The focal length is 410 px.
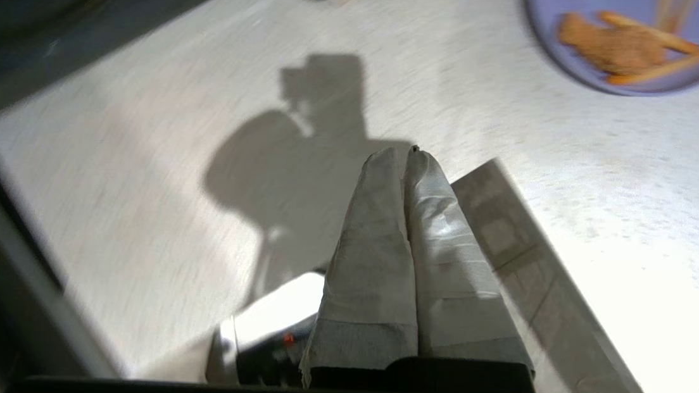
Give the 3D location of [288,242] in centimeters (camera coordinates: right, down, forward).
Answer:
(-5.5, 4.1, 36.7)

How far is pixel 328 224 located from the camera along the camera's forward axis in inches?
14.45

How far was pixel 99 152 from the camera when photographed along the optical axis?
1.234 ft

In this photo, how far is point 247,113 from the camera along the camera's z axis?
1.225 ft

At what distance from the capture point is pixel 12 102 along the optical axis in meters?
0.38

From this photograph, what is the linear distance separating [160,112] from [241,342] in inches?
8.68

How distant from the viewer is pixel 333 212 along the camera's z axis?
368 mm

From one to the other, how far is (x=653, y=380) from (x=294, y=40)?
17.13 inches

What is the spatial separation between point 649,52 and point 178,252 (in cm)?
45.4

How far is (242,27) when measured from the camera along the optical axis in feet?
1.24

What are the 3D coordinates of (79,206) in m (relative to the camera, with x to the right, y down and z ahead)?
(-0.245, 0.009, 0.375)

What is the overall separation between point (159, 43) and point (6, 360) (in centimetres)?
31.3

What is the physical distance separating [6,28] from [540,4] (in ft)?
1.50

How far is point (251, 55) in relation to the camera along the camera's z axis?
0.38 metres

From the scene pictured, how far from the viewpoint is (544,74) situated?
0.37 metres

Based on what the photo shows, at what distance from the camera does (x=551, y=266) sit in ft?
1.18

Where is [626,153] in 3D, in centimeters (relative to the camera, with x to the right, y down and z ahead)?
(24.9, -3.9, 35.9)

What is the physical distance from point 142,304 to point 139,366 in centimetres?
5.4
